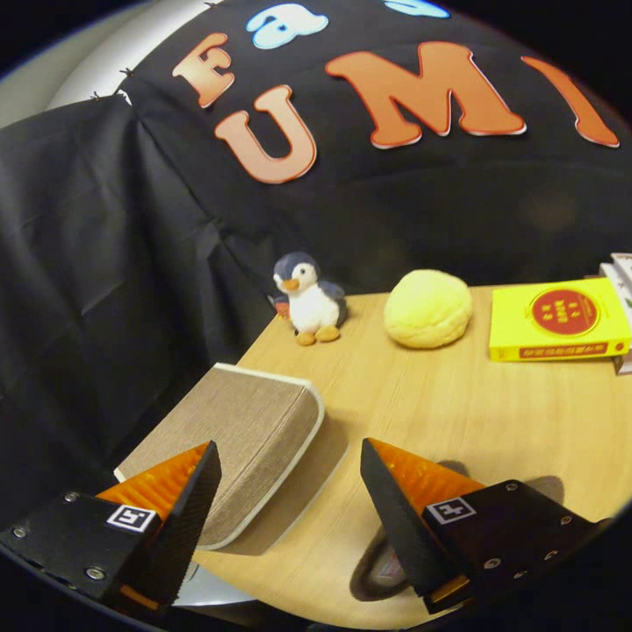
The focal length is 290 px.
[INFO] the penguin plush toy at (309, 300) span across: 12.4 centimetres
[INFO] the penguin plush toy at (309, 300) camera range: 63.7 centimetres
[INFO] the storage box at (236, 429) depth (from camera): 31.0 centimetres
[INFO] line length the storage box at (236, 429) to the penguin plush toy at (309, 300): 39.9 centimetres
